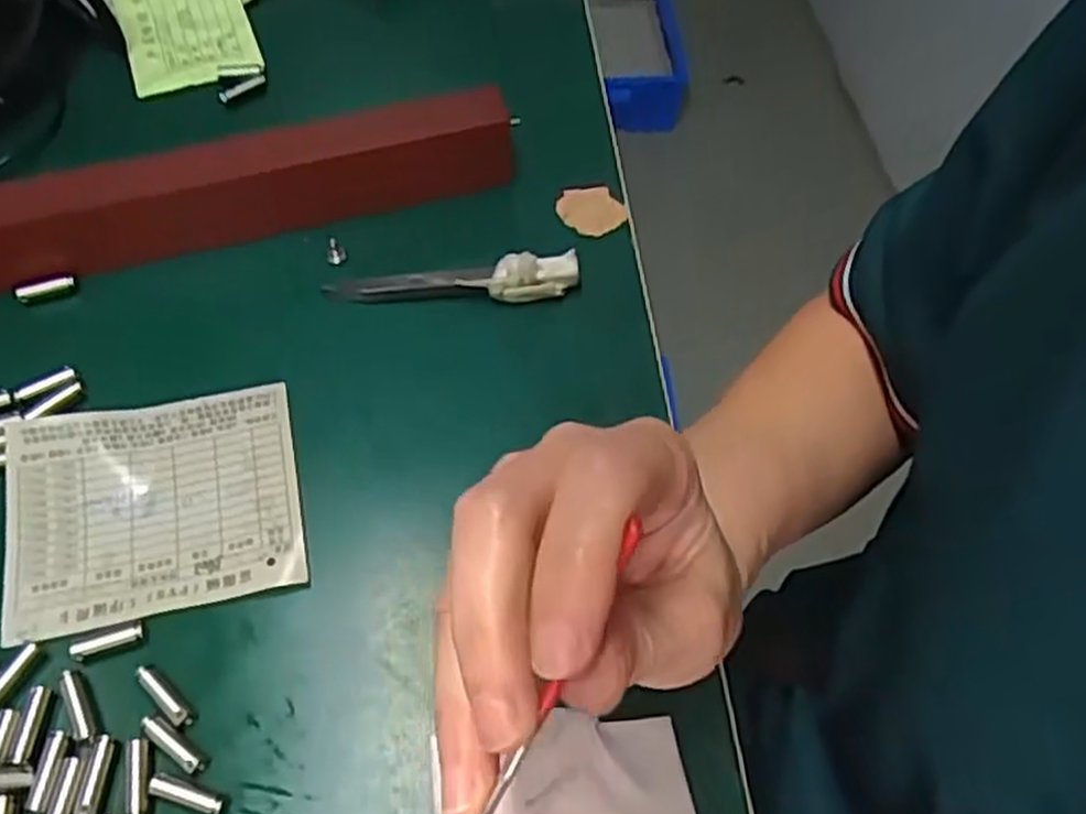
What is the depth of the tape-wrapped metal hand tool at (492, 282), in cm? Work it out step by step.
Edges: (328, 293), (578, 257)
Physical size across the line of sight ≈ 10.7 cm
Size in pixels = sqrt((578 - 328)^2 + (293 - 257)^2) = 253 px
Focal length ≈ 870 px
Distance = focal length * physical size / size in pixels = 870 * 10.7 / 253 = 36.8 cm
